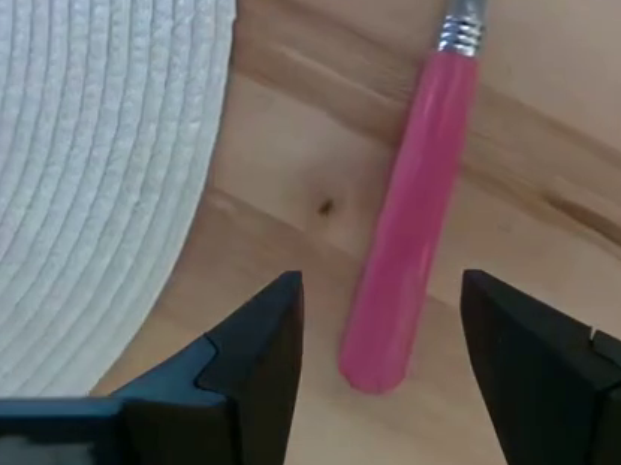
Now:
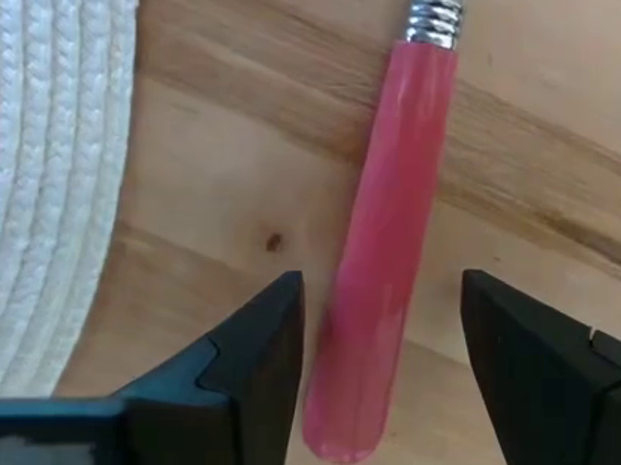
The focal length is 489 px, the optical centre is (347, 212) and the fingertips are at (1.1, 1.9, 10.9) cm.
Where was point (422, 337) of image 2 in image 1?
[444, 295]
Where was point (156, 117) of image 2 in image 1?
[243, 103]
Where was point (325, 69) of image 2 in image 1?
[375, 72]
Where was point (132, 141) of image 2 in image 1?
[223, 121]
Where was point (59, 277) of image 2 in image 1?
[159, 224]
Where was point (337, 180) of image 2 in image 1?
[380, 160]
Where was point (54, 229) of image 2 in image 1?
[159, 187]
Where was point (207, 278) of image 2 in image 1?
[271, 234]
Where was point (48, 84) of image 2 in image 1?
[164, 76]
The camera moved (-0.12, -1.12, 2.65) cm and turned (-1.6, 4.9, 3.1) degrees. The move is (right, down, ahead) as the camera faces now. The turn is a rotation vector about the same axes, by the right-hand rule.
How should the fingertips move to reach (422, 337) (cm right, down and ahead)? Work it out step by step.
Match in image 1: (444, 295)
Lens distortion: small
Without the rotation = (444, 295) rotated by (1.6, -4.9, -3.1) degrees = (405, 276)
Disparity in y = 276 − 337 = -61 px
Pixels from centre = 276 − 212 = 64 px
Depth = (focal length × move down − pixels from centre × move ahead) ÷ disparity = (489 × (-1.12) − 64 × 2.65) ÷ (-61) = (-547.68 − 169.6) ÷ (-61) = -717.28 ÷ (-61) = 11.8 cm
Right of the camera = (x − centre x) × depth ÷ focal length = (422 − 347) × 11.8 ÷ 489 = 1.8 cm
Down from the camera = (y − centre y) × depth ÷ focal length = (337 − 212) × 11.8 ÷ 489 = 3.0 cm
Offset = (right, down, depth) − fingertips = (1.8, 3.0, 11.8) − (1.1, 1.9, 10.9) = (0.7, 1.1, 0.9) cm
Between the fingers? maybe
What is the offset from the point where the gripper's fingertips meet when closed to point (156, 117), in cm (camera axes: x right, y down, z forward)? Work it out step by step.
Match in image 1: (243, 103)
Lens distortion: small
Without the rotation = (243, 103) rotated by (1.6, -4.9, -3.1) degrees = (191, 93)
Disparity in x = 191 − 156 = 35 px
Pixels from centre = 191 − 347 = -156 px
Depth = (focal length × move right − pixels from centre × move ahead) ÷ disparity = (489 × (-0.12) − (-156) × 2.65) ÷ 35 = (-58.68 − (-413.4)) ÷ 35 = 354.72 ÷ 35 = 10.1 cm
Right of the camera = (x − centre x) × depth ÷ focal length = (156 − 347) × 10.1 ÷ 489 = -3.9 cm
Down from the camera = (y − centre y) × depth ÷ focal length = (117 − 212) × 10.1 ÷ 489 = -2.0 cm
Offset = (right, down, depth) − fingertips = (-3.9, -2.0, 10.1) − (1.1, 1.9, 10.9) = (-5.0, -3.9, -0.8) cm
Between the fingers? no
